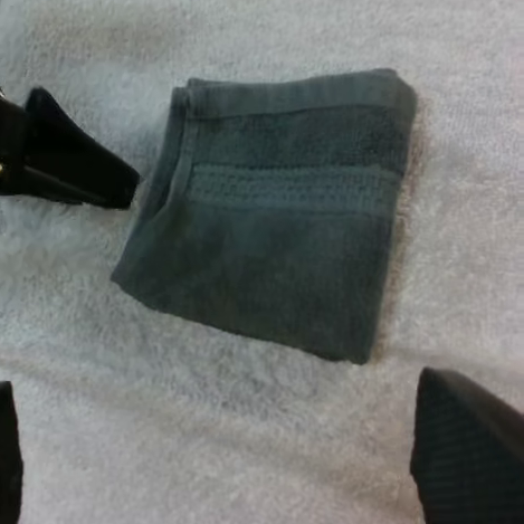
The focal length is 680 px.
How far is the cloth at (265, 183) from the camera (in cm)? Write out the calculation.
Actual size ≈ 14.0 cm
Endpoints: (239, 333), (283, 84)
Apparent size = sqrt((283 - 239)^2 + (333 - 84)^2) = 253 px
Depth = focal length * actual size / apparent size = 680 * 14.0 / 253 = 37.6 cm
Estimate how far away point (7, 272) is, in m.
0.433
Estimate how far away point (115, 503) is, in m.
0.368
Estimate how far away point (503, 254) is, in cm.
33.9
